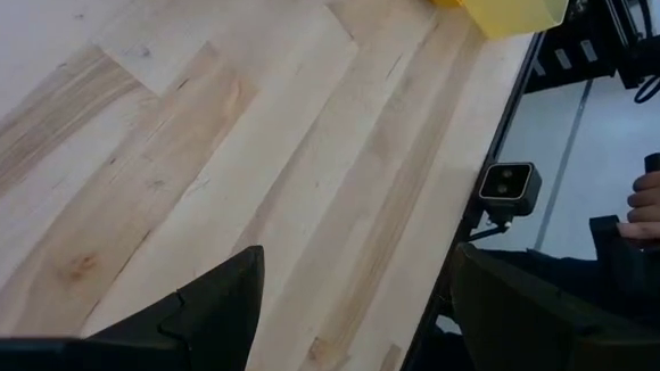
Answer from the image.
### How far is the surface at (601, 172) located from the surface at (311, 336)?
332.9 cm

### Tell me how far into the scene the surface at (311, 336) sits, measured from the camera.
26.2 cm

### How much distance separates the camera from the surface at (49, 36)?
18.1 cm

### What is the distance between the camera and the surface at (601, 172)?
284.2 cm

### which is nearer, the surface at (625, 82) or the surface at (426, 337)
The surface at (426, 337)

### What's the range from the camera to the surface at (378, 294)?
30.1 cm

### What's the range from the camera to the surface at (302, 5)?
27.1 cm

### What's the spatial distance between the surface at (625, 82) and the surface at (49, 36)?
83.8 cm

